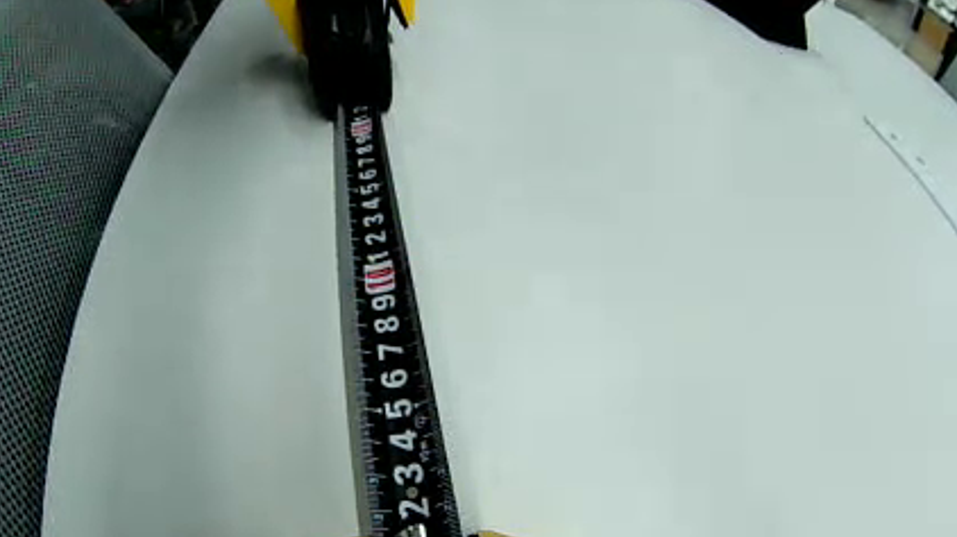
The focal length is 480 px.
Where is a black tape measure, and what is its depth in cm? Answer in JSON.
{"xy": [416, 531], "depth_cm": 11.6}
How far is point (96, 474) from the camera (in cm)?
13.9
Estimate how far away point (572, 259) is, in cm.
18.0
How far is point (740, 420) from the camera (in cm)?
13.8
